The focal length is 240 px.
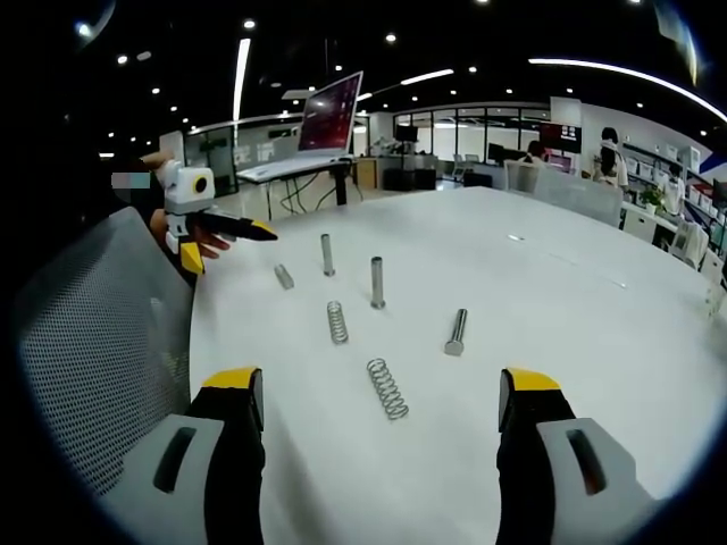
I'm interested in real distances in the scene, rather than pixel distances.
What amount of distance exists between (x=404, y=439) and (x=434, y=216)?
1.820 ft

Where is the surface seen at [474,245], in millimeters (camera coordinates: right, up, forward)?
(190, 40, 425)

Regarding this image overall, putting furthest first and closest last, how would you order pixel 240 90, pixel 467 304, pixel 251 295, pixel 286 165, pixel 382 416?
pixel 240 90, pixel 286 165, pixel 251 295, pixel 467 304, pixel 382 416

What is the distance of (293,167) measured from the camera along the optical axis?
20.84 inches

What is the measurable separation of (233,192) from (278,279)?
5558mm

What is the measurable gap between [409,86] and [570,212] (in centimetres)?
527.3

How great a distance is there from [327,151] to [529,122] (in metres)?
5.444

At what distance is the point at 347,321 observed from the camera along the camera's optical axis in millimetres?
249

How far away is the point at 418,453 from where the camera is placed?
120mm

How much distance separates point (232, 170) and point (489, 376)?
19.822 ft

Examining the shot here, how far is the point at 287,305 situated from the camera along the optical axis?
10.80 inches

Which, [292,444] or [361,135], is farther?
[361,135]

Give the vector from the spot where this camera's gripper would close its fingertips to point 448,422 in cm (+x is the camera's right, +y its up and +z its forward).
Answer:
(4.9, -4.9, 1.4)

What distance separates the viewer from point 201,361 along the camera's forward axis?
185 millimetres

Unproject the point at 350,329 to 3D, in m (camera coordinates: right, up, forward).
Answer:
(-0.023, -0.063, 0.236)

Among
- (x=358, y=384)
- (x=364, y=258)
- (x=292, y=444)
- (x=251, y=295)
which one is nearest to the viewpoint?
(x=292, y=444)

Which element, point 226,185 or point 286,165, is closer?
point 286,165

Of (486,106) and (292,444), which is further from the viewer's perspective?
(486,106)

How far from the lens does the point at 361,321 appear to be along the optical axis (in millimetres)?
248

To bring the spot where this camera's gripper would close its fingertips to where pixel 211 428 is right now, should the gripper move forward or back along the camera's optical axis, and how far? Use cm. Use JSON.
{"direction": "back", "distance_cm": 7.0}

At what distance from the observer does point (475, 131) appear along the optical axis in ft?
15.692

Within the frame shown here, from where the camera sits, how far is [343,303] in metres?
0.278

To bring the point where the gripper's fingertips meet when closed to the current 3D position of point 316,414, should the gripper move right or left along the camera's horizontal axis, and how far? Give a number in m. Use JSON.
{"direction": "left", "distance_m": 0.046}

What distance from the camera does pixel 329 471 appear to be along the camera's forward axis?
109 millimetres

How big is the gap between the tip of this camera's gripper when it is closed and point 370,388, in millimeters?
59

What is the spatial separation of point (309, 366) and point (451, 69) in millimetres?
5121

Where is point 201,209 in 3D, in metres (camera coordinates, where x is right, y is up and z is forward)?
(-0.244, 0.082, 0.271)
